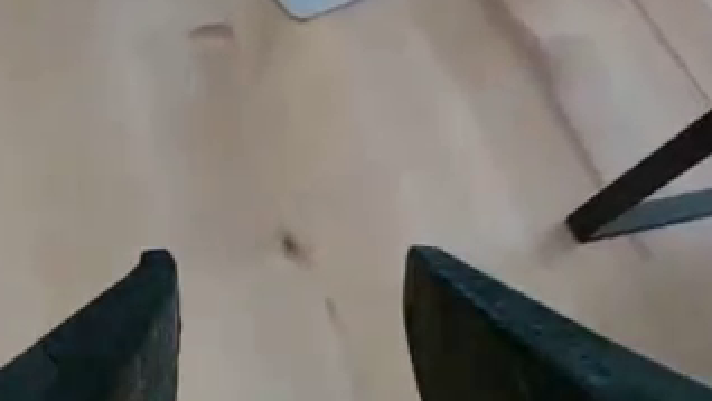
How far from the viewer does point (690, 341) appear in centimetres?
29.0

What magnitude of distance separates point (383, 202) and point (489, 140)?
0.060 m

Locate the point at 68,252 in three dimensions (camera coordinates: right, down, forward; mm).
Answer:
(-90, 16, 215)

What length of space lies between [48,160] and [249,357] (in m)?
0.092

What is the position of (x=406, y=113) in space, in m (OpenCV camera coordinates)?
(0.019, -0.035, 0.295)

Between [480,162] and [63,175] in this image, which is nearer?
[63,175]

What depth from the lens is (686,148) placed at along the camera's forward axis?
242mm

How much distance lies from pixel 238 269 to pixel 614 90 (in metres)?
0.202

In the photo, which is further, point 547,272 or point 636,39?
point 636,39

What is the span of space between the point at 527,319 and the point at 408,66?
23.4cm

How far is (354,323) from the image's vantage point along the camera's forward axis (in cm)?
24.2

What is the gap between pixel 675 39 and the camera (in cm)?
38.3

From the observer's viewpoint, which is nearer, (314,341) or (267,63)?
(314,341)

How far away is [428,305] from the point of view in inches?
3.89

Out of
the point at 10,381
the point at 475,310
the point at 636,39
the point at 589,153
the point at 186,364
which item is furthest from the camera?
the point at 636,39

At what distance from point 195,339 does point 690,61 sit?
284mm

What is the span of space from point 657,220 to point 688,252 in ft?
0.053

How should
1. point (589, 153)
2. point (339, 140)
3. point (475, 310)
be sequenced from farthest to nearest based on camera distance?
point (589, 153)
point (339, 140)
point (475, 310)

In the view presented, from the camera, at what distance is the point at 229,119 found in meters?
0.263

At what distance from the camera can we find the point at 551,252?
0.941ft

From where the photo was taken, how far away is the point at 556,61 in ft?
1.124

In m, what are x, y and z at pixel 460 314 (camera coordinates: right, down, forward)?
(0.012, 0.013, 0.089)

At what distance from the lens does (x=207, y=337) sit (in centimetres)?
22.0
